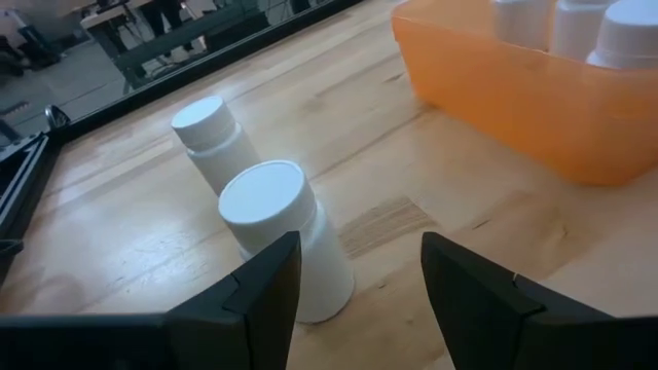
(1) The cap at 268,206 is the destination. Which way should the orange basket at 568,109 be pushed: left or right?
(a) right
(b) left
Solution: b
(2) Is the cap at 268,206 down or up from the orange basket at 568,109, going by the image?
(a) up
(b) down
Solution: b
